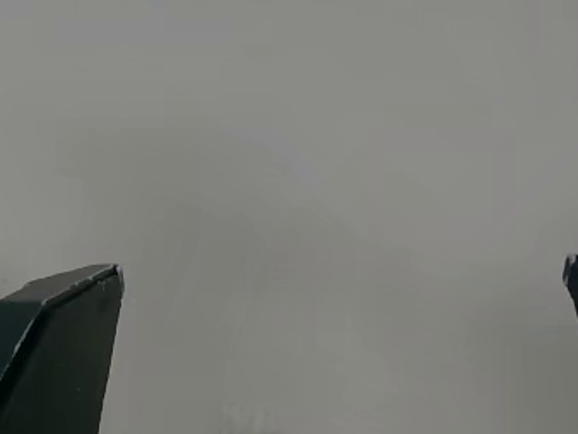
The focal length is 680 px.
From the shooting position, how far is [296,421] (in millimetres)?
226

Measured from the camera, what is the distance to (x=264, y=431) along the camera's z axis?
0.227 meters

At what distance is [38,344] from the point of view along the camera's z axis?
7.1 cm

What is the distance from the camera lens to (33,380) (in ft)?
0.226

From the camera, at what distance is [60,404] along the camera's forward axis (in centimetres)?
7.6

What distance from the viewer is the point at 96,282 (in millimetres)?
93
